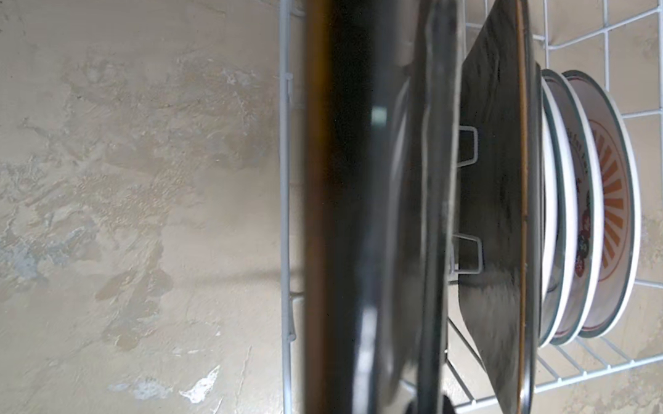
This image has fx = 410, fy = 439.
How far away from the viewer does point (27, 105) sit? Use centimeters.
Approximately 31.6cm.
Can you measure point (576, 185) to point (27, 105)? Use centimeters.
Approximately 36.0cm.
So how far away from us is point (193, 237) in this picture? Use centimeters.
Approximately 34.2cm.
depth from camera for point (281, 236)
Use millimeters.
Approximately 358mm.
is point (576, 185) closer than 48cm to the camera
Yes.
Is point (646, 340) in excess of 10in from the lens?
Yes.
